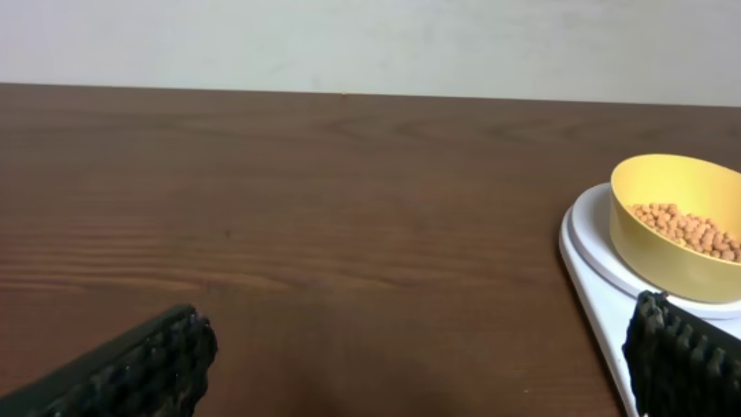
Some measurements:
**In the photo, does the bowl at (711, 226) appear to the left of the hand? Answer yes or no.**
no

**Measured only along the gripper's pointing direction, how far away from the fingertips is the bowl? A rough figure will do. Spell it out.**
twenty-one centimetres

